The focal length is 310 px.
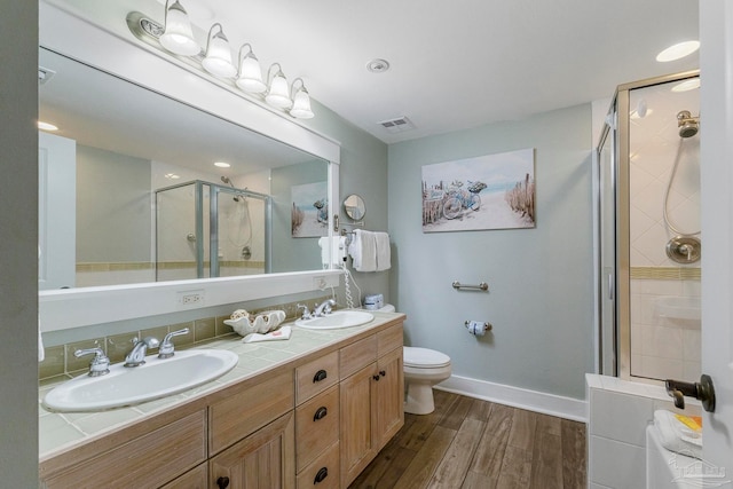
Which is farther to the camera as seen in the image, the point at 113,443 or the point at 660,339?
the point at 660,339

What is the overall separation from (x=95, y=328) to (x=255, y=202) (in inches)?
37.3

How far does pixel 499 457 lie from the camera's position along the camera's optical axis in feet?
6.11

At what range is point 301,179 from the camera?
2105mm

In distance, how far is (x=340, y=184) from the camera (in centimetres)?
242

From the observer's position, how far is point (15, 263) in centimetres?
38

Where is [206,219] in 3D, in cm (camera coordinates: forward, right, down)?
(155, -81, -13)

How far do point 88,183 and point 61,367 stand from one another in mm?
655

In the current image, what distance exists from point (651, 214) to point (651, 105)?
55 cm

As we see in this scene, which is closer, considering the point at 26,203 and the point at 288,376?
the point at 26,203

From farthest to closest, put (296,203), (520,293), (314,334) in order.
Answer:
(520,293)
(296,203)
(314,334)

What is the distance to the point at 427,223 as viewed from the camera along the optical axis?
2.86 meters

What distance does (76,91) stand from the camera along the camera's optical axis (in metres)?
1.13

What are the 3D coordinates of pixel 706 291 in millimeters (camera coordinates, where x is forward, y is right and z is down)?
(627, 693, 96)

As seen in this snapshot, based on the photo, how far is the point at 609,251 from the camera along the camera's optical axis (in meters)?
1.81

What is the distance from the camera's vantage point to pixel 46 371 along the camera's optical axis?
39.4 inches

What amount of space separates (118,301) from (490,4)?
1.96m

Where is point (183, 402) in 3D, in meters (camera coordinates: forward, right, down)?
(0.86, -0.51, 0.44)

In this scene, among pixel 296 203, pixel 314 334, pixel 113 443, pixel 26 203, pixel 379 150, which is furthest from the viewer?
pixel 379 150

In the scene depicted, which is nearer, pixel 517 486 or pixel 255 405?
pixel 255 405

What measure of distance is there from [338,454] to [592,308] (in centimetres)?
200

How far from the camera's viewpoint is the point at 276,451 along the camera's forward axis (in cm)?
115

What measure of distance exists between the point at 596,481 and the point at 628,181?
146 centimetres
